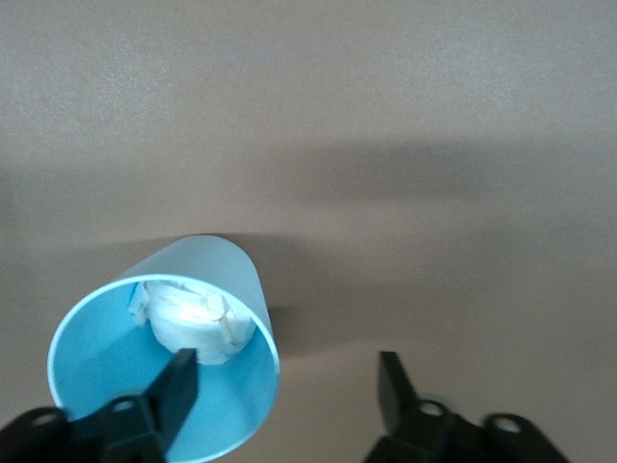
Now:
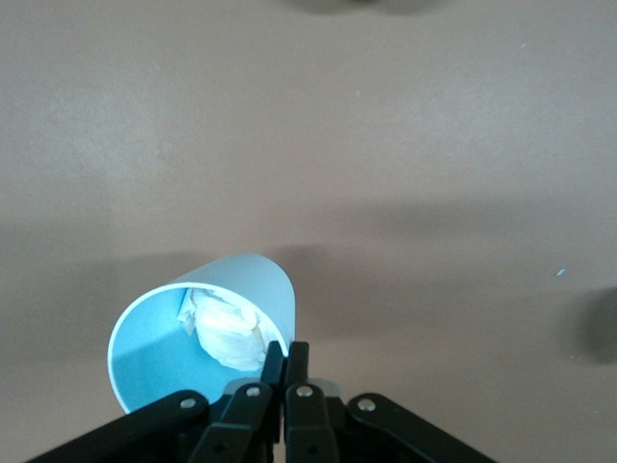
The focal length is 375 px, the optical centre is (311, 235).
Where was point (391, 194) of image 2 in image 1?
[455, 105]
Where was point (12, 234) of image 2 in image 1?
out of view
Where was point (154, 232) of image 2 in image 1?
[76, 168]
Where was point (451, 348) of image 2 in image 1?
[525, 339]
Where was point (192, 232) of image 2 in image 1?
[136, 168]
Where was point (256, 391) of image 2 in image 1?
on the gripper
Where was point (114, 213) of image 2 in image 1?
[4, 136]
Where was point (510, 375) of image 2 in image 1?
[604, 375]
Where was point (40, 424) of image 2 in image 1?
out of view
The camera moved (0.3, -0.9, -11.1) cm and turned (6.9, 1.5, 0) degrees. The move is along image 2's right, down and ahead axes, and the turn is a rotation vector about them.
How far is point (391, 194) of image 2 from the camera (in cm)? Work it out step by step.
In image 1: (455, 105)
Lens distortion: small
Corrected for the turn = (455, 105) rotated by (-6.9, -1.5, 0) degrees = (439, 155)
Shift in x = 439 - 391 = 48 px
Pixels from centre = 439 - 311 = 128 px
Depth = (focal length * move right - pixels from centre * move ahead) / shift = (375 * 0.3 - 128 * (-11.1)) / 48 = (112.5 - (-1420.8)) / 48 = 1533.3 / 48 = 31.9 cm
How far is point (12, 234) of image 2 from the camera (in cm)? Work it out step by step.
In image 1: out of view, so can't triangulate
Depth by eye ≈ 28.1 cm
